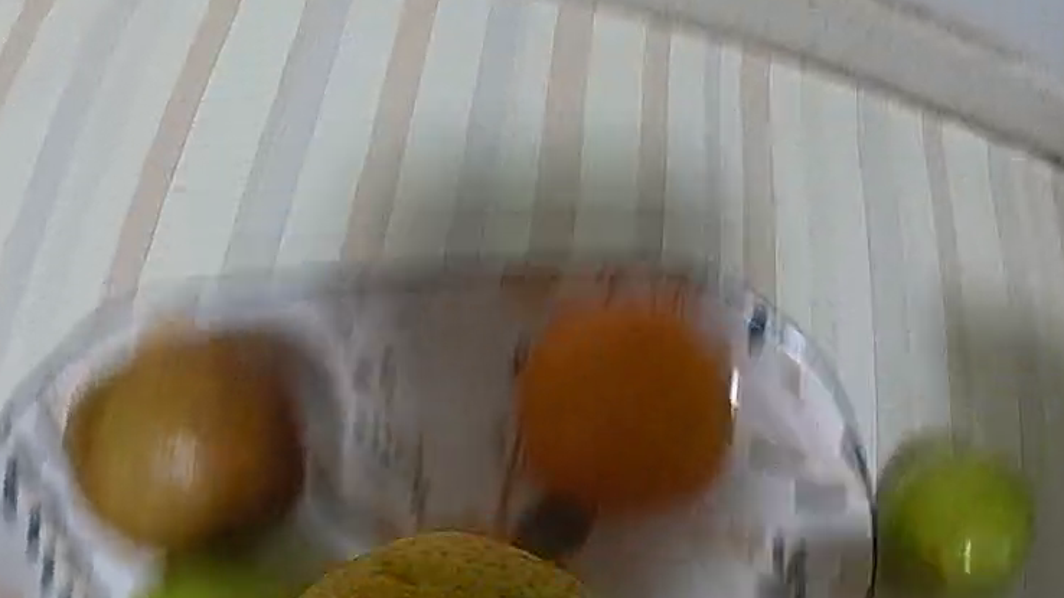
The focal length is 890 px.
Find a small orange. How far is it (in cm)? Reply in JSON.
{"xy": [627, 412], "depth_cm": 23.4}
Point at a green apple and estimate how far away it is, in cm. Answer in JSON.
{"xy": [956, 510], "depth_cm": 25.2}
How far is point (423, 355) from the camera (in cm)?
27.7
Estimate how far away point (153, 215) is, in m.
0.294
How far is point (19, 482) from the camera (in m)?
0.240
